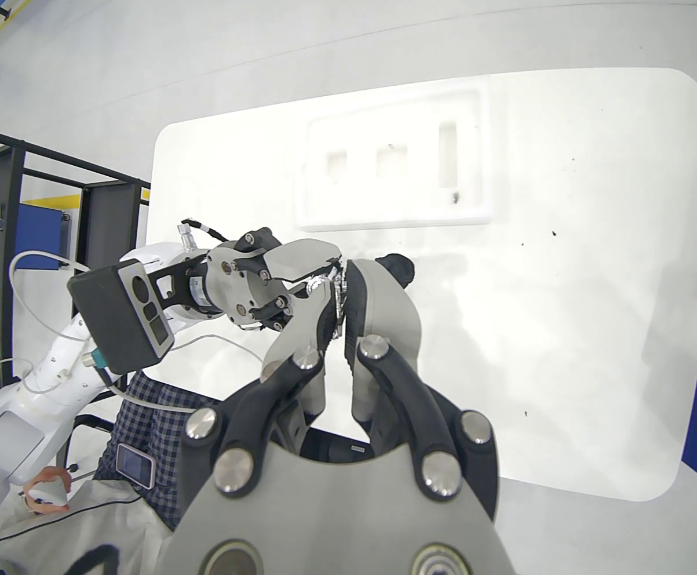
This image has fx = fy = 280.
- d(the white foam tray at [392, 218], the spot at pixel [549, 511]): 115.7 centimetres
